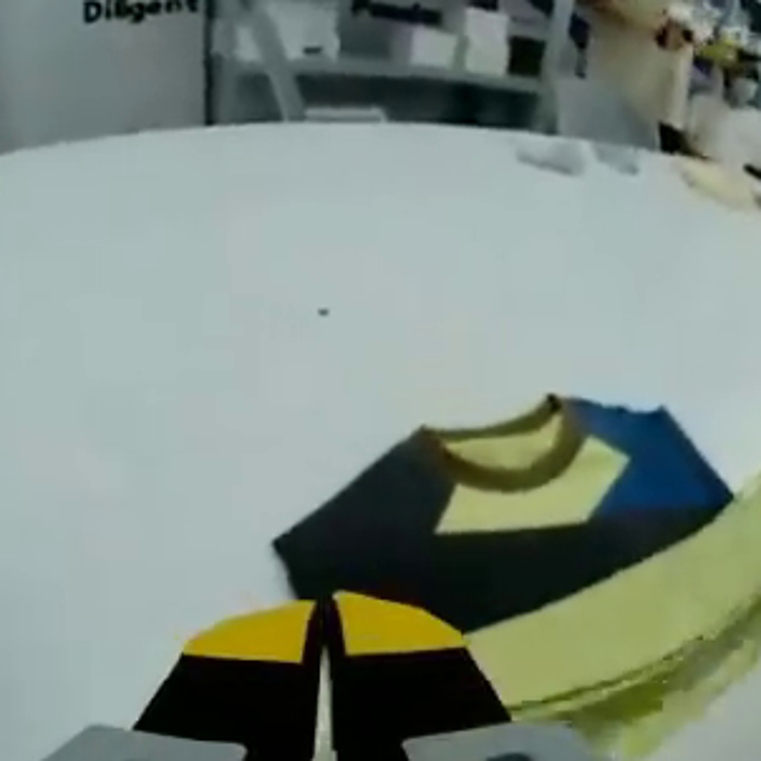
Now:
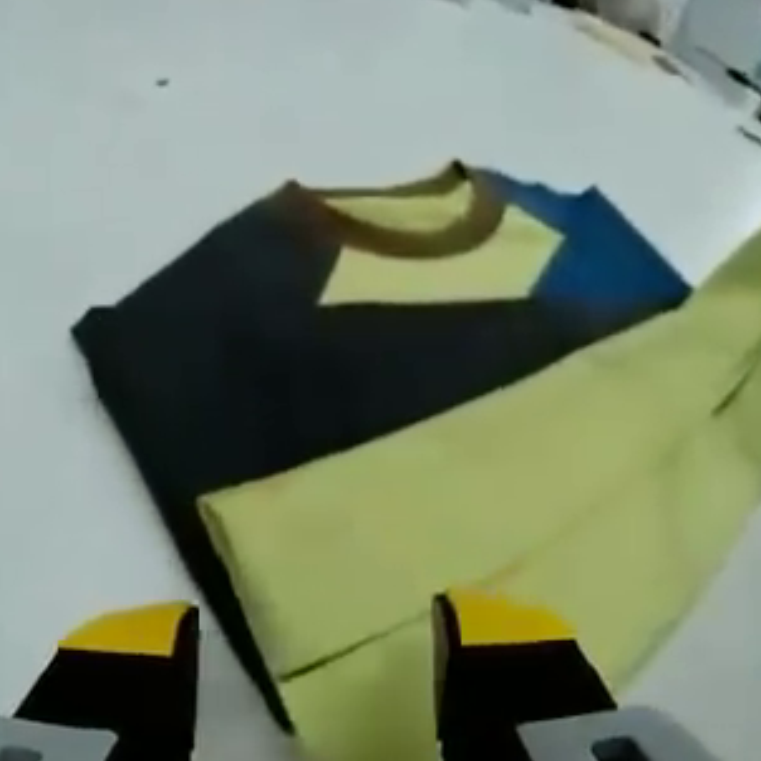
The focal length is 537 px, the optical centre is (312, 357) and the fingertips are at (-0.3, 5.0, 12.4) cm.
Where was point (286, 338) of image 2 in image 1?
[412, 558]
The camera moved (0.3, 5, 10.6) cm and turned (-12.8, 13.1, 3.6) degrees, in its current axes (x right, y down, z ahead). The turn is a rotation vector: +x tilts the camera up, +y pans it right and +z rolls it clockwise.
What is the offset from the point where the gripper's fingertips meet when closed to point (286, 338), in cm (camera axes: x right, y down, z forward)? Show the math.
Same point in image 1: (412, 558)
Lens distortion: too large to triangulate
Depth ≈ 19.2 cm
Right of the camera = (x - centre x) · depth / focal length = (286 - 312) · 19.2 / 537 = -0.9 cm
Down from the camera = (y - centre y) · depth / focal length = (338 - 357) · 19.2 / 537 = -0.7 cm
Offset = (right, down, depth) - fingertips = (-0.9, -0.7, 19.2) - (-0.3, 5.0, 12.4) = (-0.6, -5.7, 6.8) cm
Between the fingers? no
